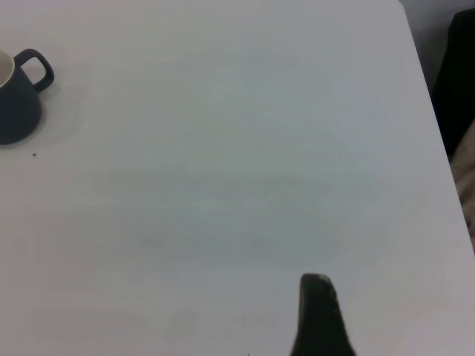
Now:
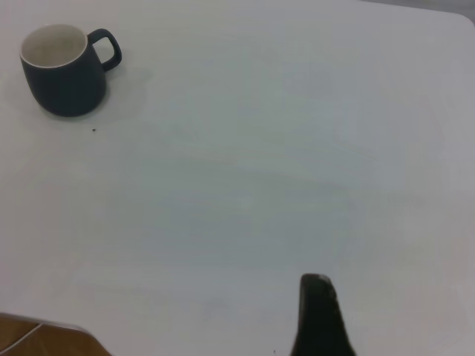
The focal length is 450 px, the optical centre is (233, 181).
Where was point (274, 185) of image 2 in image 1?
[227, 190]
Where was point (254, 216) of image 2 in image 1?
[210, 224]
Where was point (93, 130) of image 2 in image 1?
[33, 154]
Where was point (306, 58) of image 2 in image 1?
[244, 60]
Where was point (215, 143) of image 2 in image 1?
[162, 154]
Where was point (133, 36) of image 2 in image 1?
[64, 53]
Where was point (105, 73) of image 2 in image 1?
[39, 94]
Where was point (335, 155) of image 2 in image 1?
[284, 153]
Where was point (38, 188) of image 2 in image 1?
out of view
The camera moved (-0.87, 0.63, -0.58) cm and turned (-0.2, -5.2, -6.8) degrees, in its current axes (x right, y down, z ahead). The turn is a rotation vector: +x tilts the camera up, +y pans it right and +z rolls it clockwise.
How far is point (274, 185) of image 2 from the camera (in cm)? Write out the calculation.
Same point in image 1: (227, 190)
Lens distortion: small
Without the rotation = (227, 190) rotated by (0.2, 5.2, 6.8) degrees = (267, 190)
Parallax in x = 267 - 274 = -7 px, too small to triangulate
Depth by eye ~ 53.0 cm
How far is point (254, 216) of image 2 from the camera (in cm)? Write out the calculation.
Same point in image 1: (210, 224)
Lens distortion: small
Without the rotation = (210, 224) rotated by (0.2, 5.2, 6.8) degrees = (246, 222)
Parallax in x = 246 - 254 = -8 px, too small to triangulate
Depth by eye ~ 51.0 cm
